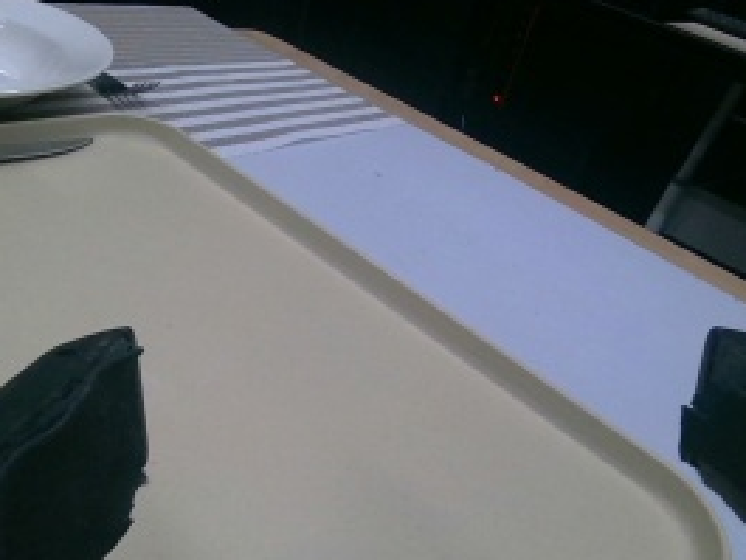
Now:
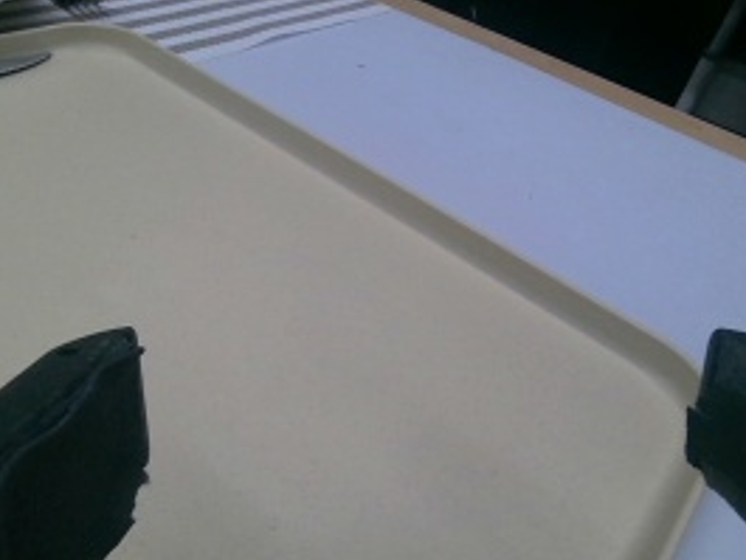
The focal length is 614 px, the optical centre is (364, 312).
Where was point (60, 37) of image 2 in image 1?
[102, 125]
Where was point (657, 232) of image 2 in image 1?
[650, 353]
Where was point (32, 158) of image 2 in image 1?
[73, 239]
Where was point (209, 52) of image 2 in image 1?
[238, 149]
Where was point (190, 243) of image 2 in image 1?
[221, 334]
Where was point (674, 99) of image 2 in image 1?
[644, 220]
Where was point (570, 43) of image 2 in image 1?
[550, 158]
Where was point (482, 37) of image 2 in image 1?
[484, 155]
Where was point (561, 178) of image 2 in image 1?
[561, 296]
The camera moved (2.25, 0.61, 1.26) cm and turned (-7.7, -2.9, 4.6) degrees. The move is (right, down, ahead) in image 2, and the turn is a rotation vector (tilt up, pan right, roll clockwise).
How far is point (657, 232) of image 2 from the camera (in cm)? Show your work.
In image 1: (650, 353)
Lens distortion: small
Corrected for the turn = (650, 353) rotated by (7.7, 2.9, -4.6) degrees = (689, 245)
Disparity in x = 689 − 657 = 32 px
Pixels from centre = 689 − 364 = 325 px
Depth = (focal length × move right − pixels from centre × move ahead) ÷ disparity = (614 × 2.25 − 325 × 1.26) ÷ 32 = (1381.5 − 409.5) ÷ 32 = 972 ÷ 32 = 30.4 cm
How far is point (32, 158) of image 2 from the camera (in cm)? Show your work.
In image 1: (73, 239)
Lens distortion: small
Corrected for the turn = (73, 239) rotated by (7.7, 2.9, -4.6) degrees = (96, 179)
Disparity in x = 96 − 32 = 64 px
Pixels from centre = 96 − 364 = -268 px
Depth = (focal length × move right − pixels from centre × move ahead) ÷ disparity = (614 × 2.25 − (-268) × 1.26) ÷ 64 = (1381.5 − (-337.68)) ÷ 64 = 1719.18 ÷ 64 = 26.9 cm
